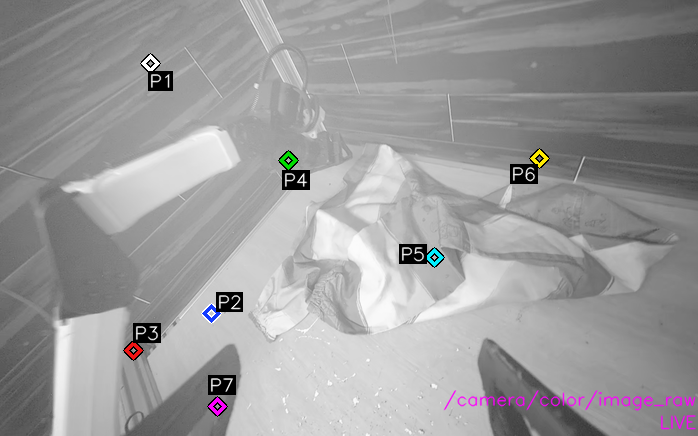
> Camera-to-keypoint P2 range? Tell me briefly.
From the lens, keypoint P2 is about 22.5 inches away.
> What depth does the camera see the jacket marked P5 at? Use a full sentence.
The distance between the lens and the jacket marked P5 is 15.1 inches.
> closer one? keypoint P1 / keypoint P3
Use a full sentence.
In this photo, of keypoint P1 and keypoint P3, the one closer to the camera is keypoint P1.
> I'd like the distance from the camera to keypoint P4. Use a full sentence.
Seen from the camera, keypoint P4 lies at a depth of 17.3 inches.
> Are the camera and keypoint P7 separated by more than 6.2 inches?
No
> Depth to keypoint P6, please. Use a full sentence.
The photo places keypoint P6 at a depth of 17.8 inches.
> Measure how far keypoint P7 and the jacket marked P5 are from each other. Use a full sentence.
The distance separating keypoint P7 and the jacket marked P5 is roughly 13.7 inches.
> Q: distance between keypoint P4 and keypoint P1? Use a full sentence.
The segment joining keypoint P4 and keypoint P1 has a length of 14.5 inches.
